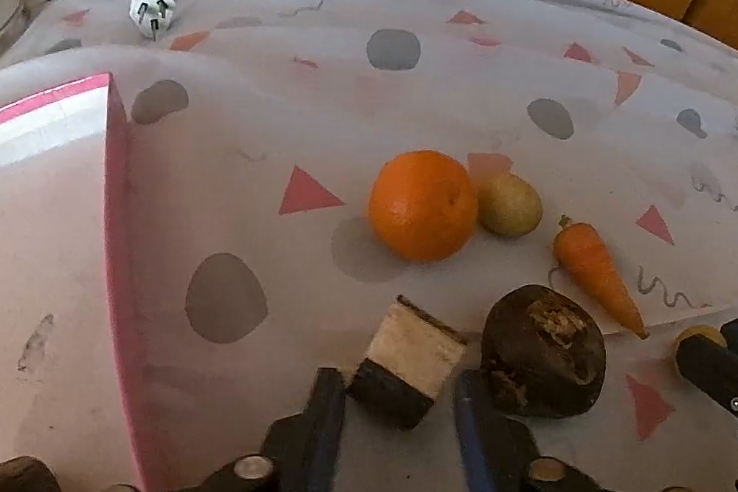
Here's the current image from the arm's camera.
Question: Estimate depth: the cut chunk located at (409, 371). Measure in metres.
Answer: The depth is 0.117 metres.

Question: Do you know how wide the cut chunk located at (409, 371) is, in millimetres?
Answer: 22 millimetres, roughly.

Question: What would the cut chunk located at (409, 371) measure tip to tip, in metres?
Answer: That's around 0.032 metres.

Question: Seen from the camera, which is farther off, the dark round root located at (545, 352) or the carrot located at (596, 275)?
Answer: The carrot is the farther one.

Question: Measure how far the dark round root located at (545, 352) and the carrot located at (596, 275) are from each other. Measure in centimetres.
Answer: Looks like 5.8 centimetres.

